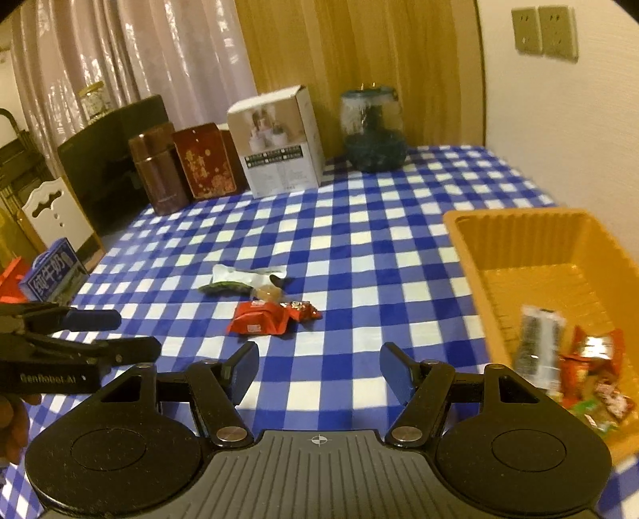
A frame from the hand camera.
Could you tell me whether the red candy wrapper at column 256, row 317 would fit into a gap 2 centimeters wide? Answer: no
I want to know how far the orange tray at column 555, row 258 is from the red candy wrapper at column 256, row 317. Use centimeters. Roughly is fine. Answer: 35 centimeters
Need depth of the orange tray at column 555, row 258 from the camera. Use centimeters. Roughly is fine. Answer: 27 centimeters
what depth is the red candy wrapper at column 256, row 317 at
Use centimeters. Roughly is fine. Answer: 29 centimeters
